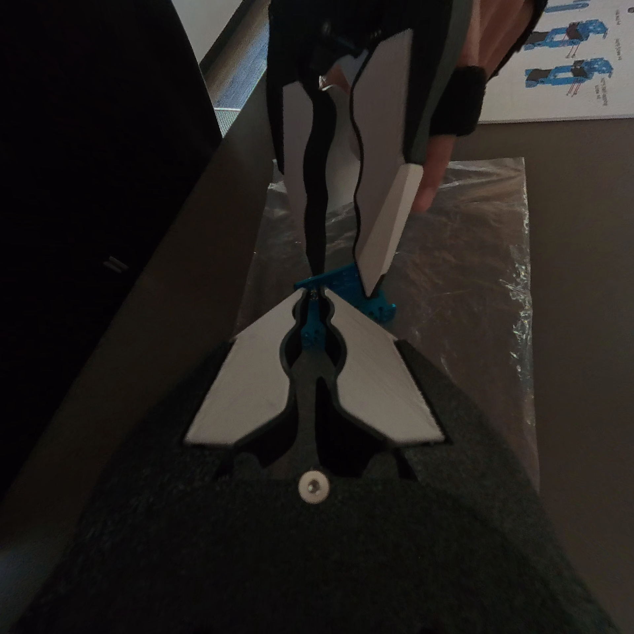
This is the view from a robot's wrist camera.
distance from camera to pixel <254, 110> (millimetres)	245
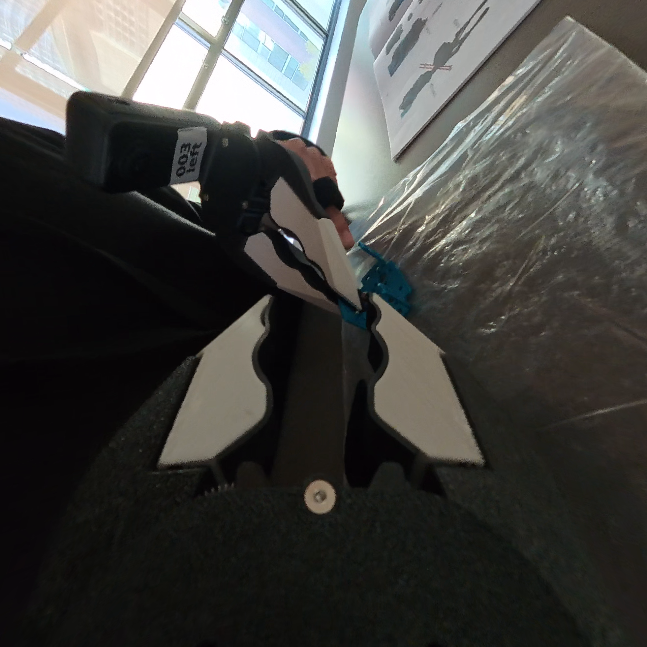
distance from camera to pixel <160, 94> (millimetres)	1768
